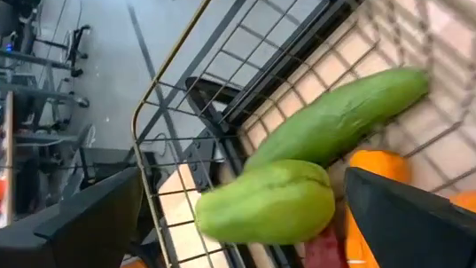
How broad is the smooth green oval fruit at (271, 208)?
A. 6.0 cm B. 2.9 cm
A. 6.0 cm
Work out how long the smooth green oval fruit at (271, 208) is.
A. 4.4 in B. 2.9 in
A. 4.4 in
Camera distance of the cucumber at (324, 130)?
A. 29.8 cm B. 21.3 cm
B. 21.3 cm
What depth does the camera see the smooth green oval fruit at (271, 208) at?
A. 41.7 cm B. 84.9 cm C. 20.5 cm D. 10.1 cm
C. 20.5 cm
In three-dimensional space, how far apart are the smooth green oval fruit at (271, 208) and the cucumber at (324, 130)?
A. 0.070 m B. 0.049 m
A. 0.070 m
